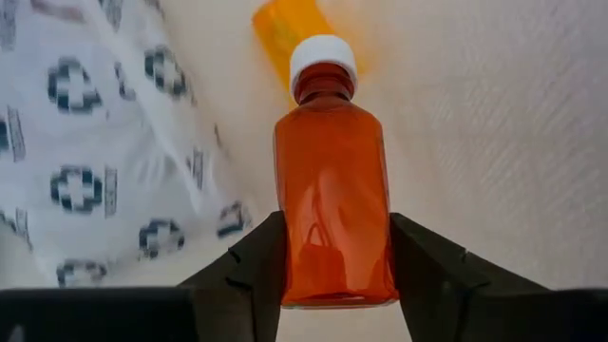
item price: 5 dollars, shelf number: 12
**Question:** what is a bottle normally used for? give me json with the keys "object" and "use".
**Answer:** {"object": "bottle", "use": "holding liquids"}

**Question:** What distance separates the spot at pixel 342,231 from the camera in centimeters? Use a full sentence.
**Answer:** The spot at pixel 342,231 appears at a camera distance of 8.7 cm.

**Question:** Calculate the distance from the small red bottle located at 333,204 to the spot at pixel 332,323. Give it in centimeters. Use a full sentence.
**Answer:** Measured point to point, the small red bottle located at 333,204 and the spot at pixel 332,323 are 18.2 cm apart.

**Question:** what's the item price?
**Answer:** 5 dollars

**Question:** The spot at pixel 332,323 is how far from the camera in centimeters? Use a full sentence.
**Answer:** In this image, the depth of the spot at pixel 332,323 is roughly 23.7 cm.

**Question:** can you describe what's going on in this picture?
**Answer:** a black gripper is at the bottom of the view, with a reddish-orange see-through bottle with a white cap between its fingers. behind it there's something bright orange, and on the left is a white plastic package printed with dark cross symbols. they're all over a pale, whitish surface.

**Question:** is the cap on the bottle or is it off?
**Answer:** it's on

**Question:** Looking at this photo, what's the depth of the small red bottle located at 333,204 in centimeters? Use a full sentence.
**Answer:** From the viewpoint of this photo, the small red bottle located at 333,204 is 9.0 cm away.

